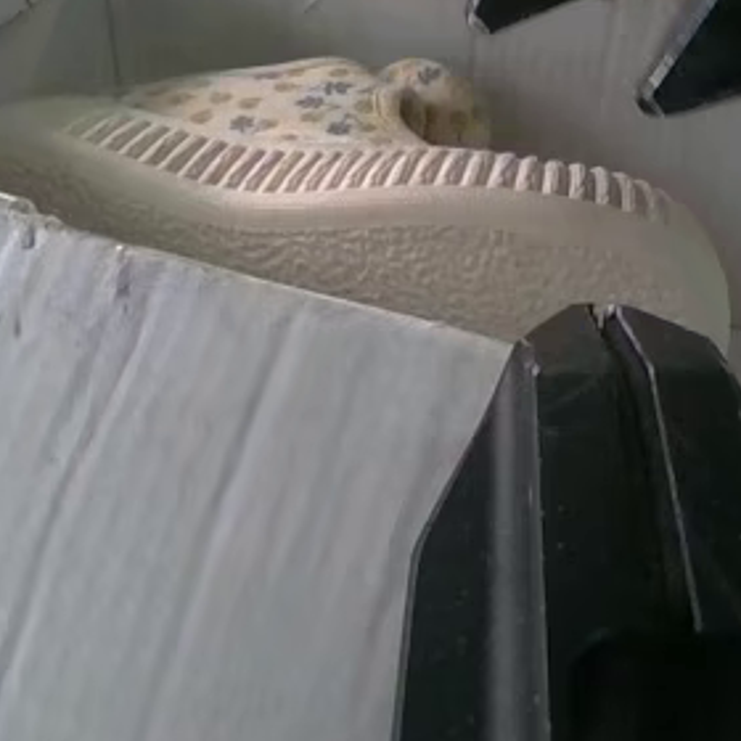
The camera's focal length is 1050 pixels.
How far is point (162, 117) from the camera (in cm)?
21.5
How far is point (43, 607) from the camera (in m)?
0.116
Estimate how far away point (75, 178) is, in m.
0.206
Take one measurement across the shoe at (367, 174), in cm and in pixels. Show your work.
True size: about 14.1 cm
Endpoints: (69, 98), (717, 265)
Size in the image = sqrt((717 - 69)^2 + (265 - 98)^2) = 669 px
